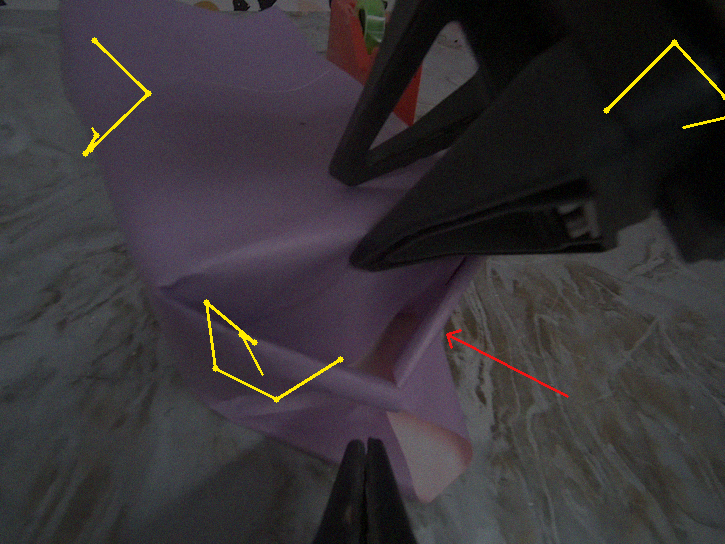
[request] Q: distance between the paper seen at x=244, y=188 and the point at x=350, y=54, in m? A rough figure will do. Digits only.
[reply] 0.26
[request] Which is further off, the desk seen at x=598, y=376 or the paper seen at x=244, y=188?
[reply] desk
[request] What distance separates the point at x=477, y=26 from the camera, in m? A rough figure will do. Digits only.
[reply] 0.08
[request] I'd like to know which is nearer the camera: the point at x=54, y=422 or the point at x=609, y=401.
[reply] point at x=54, y=422
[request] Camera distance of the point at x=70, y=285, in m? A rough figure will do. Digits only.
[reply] 0.16
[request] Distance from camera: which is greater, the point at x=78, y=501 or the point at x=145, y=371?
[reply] point at x=145, y=371
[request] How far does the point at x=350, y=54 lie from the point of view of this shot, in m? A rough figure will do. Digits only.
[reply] 0.30
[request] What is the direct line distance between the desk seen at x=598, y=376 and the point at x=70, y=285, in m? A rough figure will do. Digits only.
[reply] 0.30
